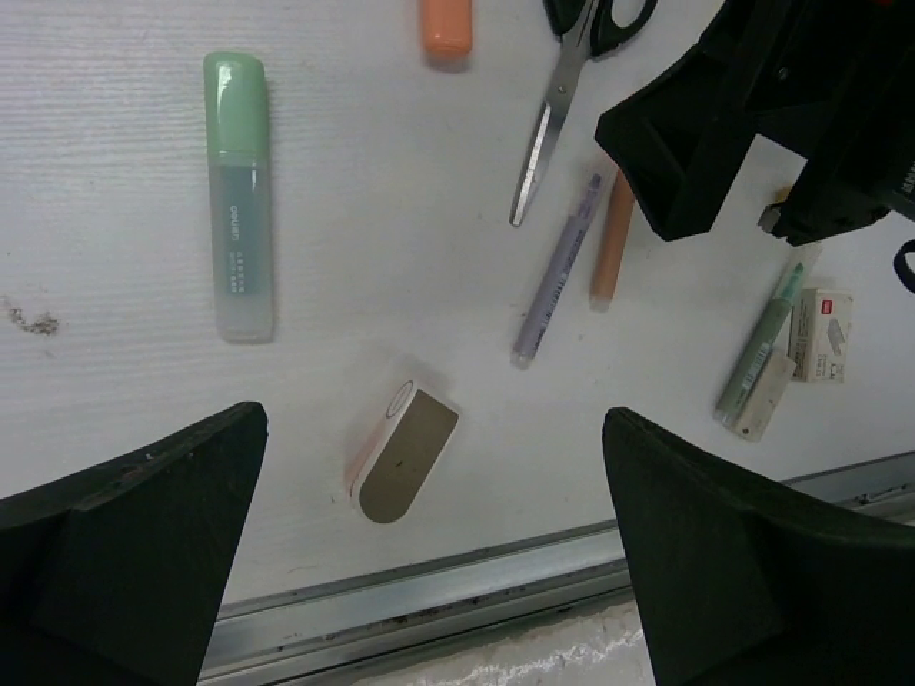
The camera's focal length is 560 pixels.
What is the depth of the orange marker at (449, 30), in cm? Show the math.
Physical span ≈ 2.2 cm
Opposite edges: (422, 30), (471, 30)
Span in the image = 471 − 422 = 49 px
Distance from the camera = focal length × physical span / span in the image = 560 × 2.2 / 49 = 25.1 cm
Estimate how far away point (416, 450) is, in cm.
24.4
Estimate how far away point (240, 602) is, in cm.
26.3
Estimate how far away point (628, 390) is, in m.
0.31
